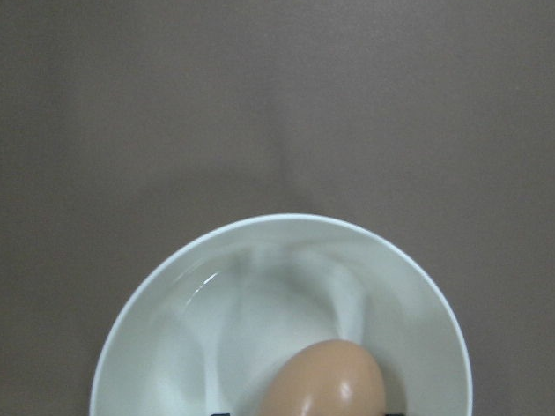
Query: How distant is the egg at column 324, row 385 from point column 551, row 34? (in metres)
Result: 0.194
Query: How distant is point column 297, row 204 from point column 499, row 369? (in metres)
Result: 0.121
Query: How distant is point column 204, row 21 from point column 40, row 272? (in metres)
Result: 0.122
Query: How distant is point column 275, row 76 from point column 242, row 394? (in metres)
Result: 0.132
